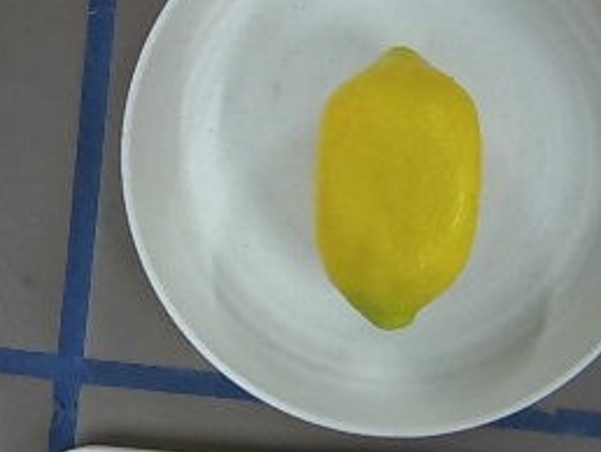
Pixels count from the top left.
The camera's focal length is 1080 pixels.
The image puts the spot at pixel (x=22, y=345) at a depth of forty-two centimetres.
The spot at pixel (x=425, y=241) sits thirty-five centimetres from the camera.
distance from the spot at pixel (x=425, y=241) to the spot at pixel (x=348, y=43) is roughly nine centimetres
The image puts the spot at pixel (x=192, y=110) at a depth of forty centimetres.
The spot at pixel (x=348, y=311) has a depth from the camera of forty-one centimetres.
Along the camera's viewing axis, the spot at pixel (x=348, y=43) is forty centimetres out.
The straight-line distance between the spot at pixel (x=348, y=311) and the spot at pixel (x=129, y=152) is ten centimetres.
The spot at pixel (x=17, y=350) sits forty-two centimetres from the camera.
